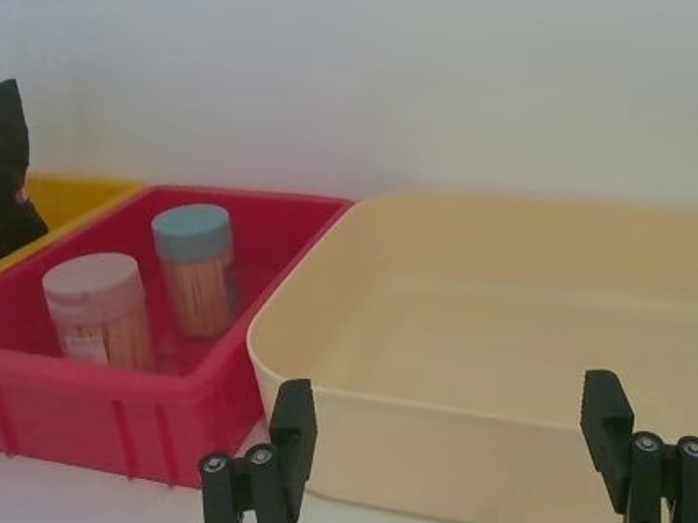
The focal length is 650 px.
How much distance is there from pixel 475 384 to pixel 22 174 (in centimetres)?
37.1

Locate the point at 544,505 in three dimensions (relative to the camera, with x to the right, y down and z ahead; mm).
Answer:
(87, 109, 281)

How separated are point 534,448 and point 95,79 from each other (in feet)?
1.626

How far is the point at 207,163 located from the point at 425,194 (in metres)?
0.206

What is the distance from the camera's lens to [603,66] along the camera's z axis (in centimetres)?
41.4

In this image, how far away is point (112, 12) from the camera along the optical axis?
0.546 metres

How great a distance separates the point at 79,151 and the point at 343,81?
0.274 m

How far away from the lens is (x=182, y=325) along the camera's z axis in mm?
462

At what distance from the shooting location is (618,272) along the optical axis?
1.501 feet

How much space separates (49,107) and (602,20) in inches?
19.00

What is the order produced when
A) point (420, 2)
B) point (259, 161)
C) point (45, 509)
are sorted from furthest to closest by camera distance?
1. point (259, 161)
2. point (420, 2)
3. point (45, 509)

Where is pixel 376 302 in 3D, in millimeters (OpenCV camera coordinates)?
(21, 31, 485)

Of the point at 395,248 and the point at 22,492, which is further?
the point at 395,248

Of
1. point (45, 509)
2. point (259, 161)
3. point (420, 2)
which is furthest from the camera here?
point (259, 161)

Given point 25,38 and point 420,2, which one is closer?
point 420,2

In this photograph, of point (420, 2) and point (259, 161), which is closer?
point (420, 2)

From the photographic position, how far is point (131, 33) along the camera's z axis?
1.802 ft

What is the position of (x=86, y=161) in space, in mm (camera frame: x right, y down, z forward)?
(-242, -93, 624)

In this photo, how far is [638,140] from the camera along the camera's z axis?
16.89 inches

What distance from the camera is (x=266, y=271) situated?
0.535 metres

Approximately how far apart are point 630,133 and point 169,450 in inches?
13.88

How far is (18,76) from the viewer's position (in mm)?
605

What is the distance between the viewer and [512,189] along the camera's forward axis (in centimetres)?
48.4
